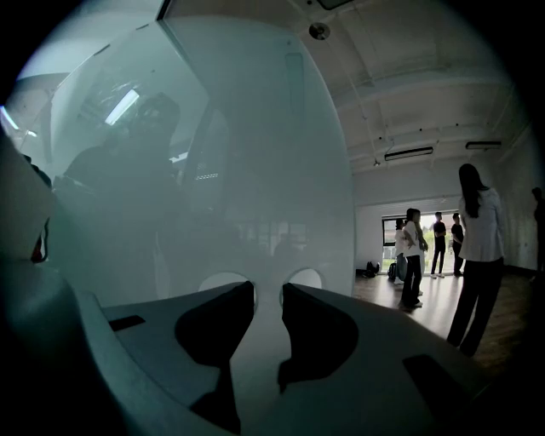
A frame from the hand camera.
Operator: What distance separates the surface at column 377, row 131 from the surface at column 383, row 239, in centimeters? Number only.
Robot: 321.0
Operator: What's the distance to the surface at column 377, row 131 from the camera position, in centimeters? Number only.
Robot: 212.3
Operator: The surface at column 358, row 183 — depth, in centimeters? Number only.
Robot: 369.9
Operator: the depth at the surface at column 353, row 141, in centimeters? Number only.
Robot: 264.4
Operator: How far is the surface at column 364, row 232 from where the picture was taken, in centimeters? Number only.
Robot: 375.8
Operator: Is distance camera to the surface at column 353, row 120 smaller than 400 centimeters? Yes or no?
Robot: yes
